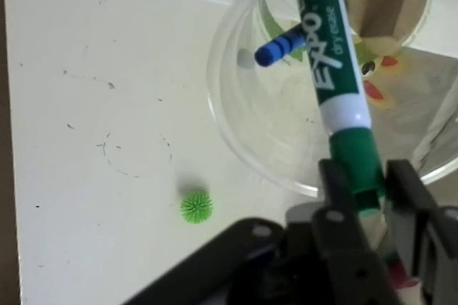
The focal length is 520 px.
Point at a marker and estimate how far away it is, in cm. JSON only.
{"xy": [330, 31], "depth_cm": 18.9}
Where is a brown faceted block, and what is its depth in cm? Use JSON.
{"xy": [381, 0], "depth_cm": 20.8}
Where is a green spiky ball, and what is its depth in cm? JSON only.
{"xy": [196, 208], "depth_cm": 61.7}
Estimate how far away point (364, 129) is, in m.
0.18
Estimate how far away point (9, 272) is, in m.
2.04
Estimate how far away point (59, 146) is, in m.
0.58
